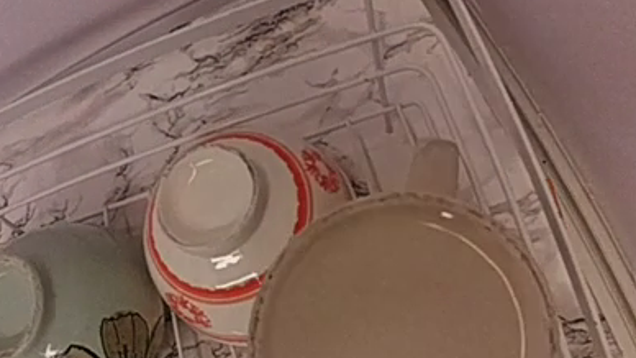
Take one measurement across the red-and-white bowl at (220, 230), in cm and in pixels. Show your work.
True size ≈ 9.2 cm
Edge pixels: (174, 309), (270, 137)
Size in the image = √((270 − 174)² + (309 − 137)²) = 197 px
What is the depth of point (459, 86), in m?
0.33
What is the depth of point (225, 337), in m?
0.26
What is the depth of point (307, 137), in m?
0.33
